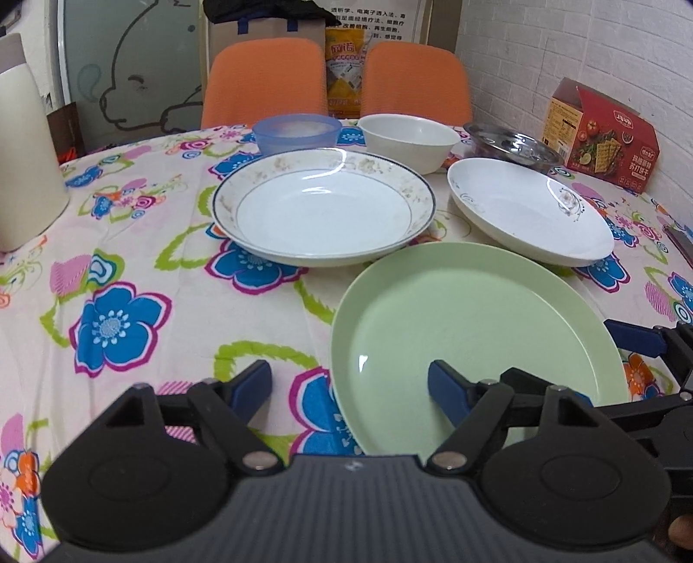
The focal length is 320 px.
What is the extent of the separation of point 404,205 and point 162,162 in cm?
32.8

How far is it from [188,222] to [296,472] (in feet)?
0.841

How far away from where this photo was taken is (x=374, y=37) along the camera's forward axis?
105.4cm

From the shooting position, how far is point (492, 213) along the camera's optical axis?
0.288 metres

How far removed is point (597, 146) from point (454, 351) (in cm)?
52.0

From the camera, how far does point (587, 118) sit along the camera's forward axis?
0.379 meters

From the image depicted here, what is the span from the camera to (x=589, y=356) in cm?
17.0

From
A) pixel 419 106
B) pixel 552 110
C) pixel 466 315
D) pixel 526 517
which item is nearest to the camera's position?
pixel 526 517

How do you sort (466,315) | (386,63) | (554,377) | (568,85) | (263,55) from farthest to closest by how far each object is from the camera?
(386,63)
(263,55)
(568,85)
(466,315)
(554,377)

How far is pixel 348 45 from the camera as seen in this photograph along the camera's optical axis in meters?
1.011

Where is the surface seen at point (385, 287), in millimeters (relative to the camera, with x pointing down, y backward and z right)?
(0, -198, 17)

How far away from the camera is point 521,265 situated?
0.697 feet

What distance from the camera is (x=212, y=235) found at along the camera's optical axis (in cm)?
23.8

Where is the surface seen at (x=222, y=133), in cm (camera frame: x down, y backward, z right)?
(-23.7, -42.2, -20.8)

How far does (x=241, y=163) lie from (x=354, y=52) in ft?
3.476

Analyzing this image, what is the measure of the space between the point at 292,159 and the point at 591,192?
445mm

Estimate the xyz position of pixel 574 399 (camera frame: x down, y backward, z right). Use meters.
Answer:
(0.034, -0.077, 0.065)

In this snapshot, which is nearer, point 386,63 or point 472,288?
point 472,288

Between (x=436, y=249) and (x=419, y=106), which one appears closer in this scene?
(x=436, y=249)

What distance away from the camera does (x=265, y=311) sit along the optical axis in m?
0.188

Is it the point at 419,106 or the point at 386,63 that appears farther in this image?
the point at 419,106

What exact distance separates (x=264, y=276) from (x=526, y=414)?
175mm

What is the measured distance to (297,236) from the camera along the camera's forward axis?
241 mm
